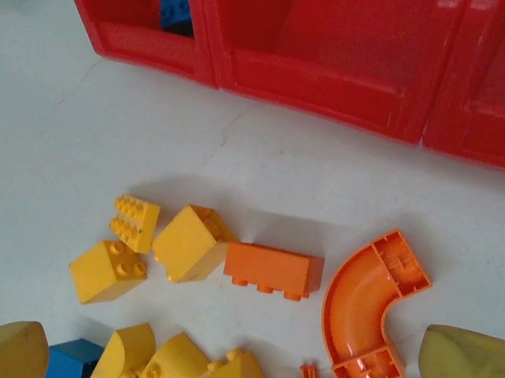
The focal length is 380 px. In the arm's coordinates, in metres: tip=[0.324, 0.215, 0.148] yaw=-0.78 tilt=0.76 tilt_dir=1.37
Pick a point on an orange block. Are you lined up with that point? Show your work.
Orange block: pixel (293, 273)
Spot straight below the gripper: (338, 301)
Error right in the image ≈ -0.018 m
Error up in the image ≈ 0.014 m
Image right, in the arm's axes = (cos(yaw), sin(yaw)) = (cos(-0.78), sin(-0.78)) = (0.711, -0.703)
Image up, in the arm's axes = (-sin(yaw), cos(yaw)) = (0.703, 0.711)
Move = error right × image right + error up × image up = -0.018 × (0.711, -0.703) + 0.014 × (0.703, 0.711) = (-0.003, 0.023) m
New position = tip + move = (0.324, 0.215) + (-0.003, 0.023) = (0.321, 0.238) m
Distance to move = √((-0.003)² + 0.023²) = 0.023 m
Lined up (within 0.02 m)? 0.023 ≥ 0.02, so no
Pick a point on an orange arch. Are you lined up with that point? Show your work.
Orange arch: pixel (382, 274)
Spot straight below the gripper: (338, 301)
Error right in the image ≈ 0.023 m
Error up in the image ≈ 0.015 m
Image right, in the arm's axes = (cos(yaw), sin(yaw)) = (cos(-0.78), sin(-0.78)) = (0.711, -0.703)
Image up, in the arm's axes = (-sin(yaw), cos(yaw)) = (0.703, 0.711)
Move = error right × image right + error up × image up = 0.023 × (0.711, -0.703) + 0.015 × (0.703, 0.711) = (0.027, -0.006) m
New position = tip + move = (0.324, 0.215) + (0.027, -0.006) = (0.351, 0.209) m
Distance to move = √(0.027² + (-0.006)²) = 0.028 m
Lined up (within 0.02 m)? 0.028 ≥ 0.02, so no
